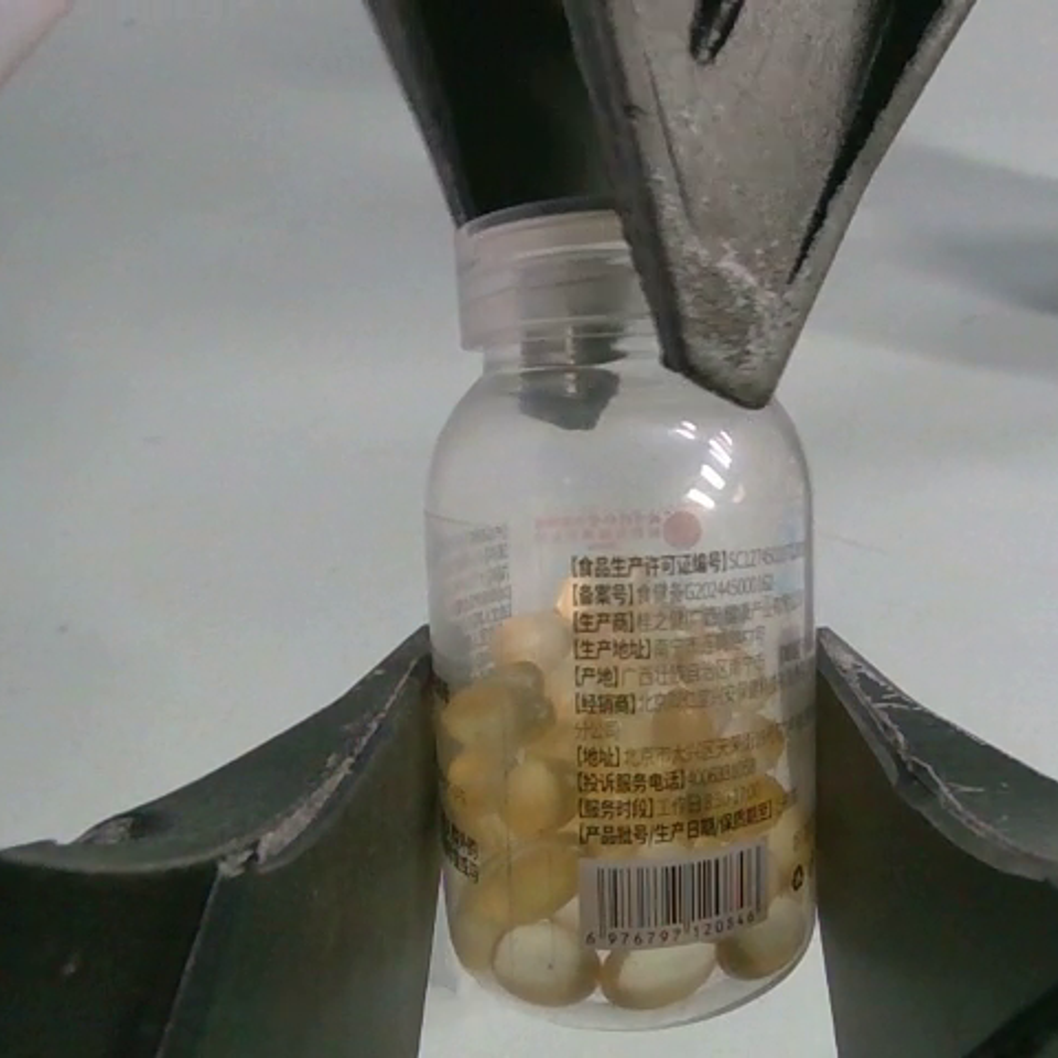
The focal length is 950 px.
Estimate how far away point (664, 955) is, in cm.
10.7
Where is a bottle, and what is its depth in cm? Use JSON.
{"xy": [618, 490], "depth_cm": 10.6}
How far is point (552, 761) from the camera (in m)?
0.11
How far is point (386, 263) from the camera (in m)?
0.53
